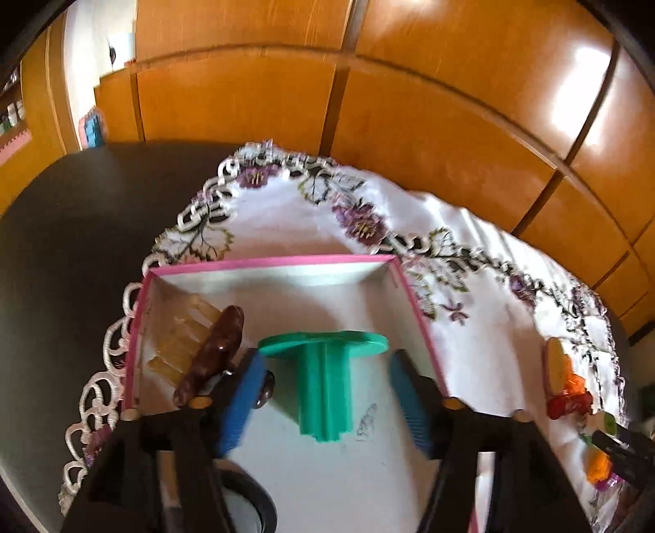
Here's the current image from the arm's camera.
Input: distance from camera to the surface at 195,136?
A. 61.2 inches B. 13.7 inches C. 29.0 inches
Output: B. 13.7 inches
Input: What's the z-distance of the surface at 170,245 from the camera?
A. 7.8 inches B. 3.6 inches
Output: A. 7.8 inches
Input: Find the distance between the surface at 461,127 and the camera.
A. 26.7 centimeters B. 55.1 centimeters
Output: A. 26.7 centimeters
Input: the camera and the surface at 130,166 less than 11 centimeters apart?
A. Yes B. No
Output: B. No
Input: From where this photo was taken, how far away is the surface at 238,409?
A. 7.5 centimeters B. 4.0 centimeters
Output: A. 7.5 centimeters
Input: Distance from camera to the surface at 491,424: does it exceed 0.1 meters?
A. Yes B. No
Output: B. No
